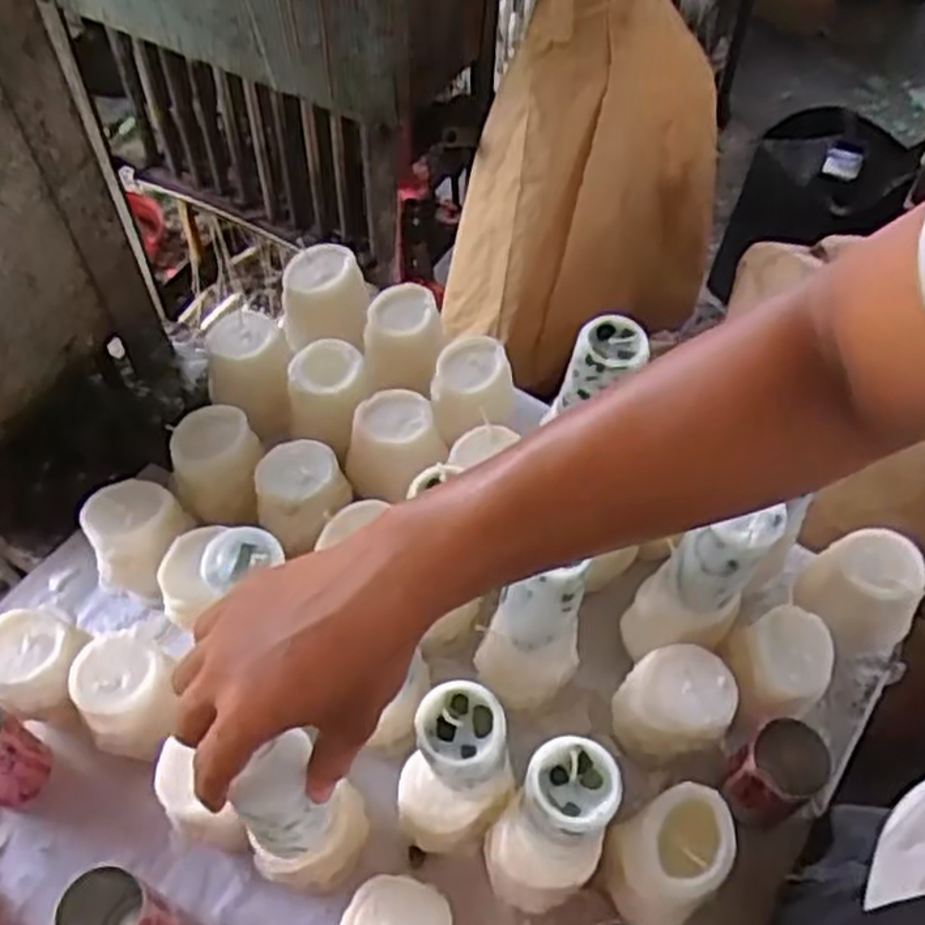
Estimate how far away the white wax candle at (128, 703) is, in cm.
64.3
